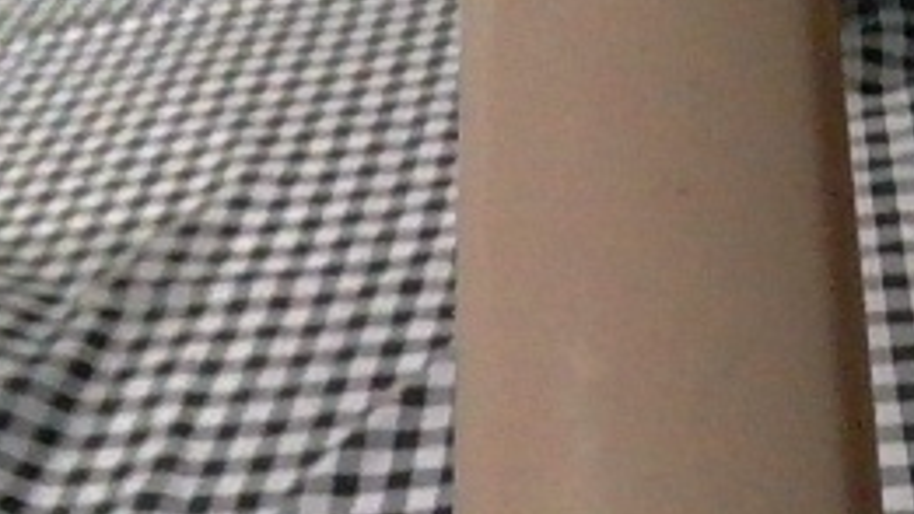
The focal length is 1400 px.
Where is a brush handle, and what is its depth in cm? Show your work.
Pixel: (663, 243)
Edge pixels: (461, 387), (867, 373)
Apparent size = √((867 - 461)² + (387 - 373)²) = 406 px
True size ≈ 2.3 cm
Distance from the camera = focal length · true size / apparent size = 1400 · 2.3 / 406 = 7.9 cm
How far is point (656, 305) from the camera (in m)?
0.08
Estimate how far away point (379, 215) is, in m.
0.68
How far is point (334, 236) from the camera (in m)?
0.68
